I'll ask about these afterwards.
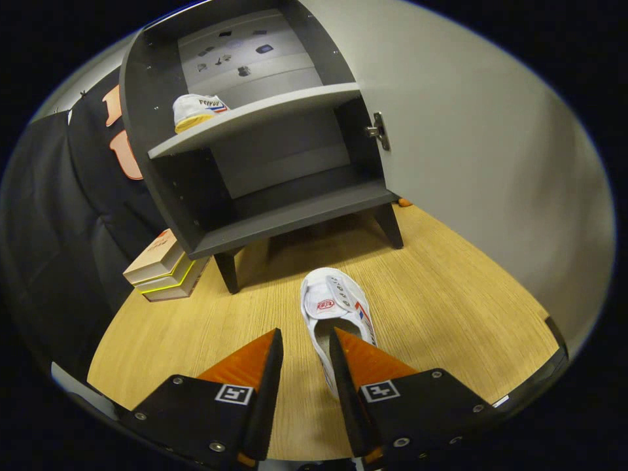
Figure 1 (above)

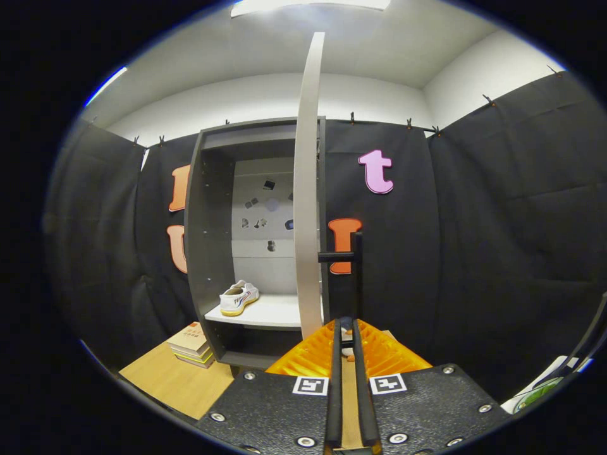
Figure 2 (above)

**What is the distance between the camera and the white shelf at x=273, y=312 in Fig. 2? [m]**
It's about 0.529 m away.

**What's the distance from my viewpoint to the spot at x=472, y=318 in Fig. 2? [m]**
I'd say 0.648 m.

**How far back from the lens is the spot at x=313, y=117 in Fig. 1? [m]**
That's 0.466 m.

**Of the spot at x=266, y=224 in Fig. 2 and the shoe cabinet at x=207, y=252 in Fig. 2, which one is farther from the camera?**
The spot at x=266, y=224 in Fig. 2, it's more distant.

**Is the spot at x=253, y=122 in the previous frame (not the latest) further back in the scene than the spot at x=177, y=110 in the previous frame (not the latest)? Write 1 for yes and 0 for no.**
1

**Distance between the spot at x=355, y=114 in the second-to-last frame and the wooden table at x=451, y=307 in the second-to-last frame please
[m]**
I get 0.391 m.

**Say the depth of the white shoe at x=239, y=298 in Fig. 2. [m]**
It's about 0.540 m away.

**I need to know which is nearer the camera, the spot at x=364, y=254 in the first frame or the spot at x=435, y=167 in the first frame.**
The spot at x=435, y=167 in the first frame is nearer.

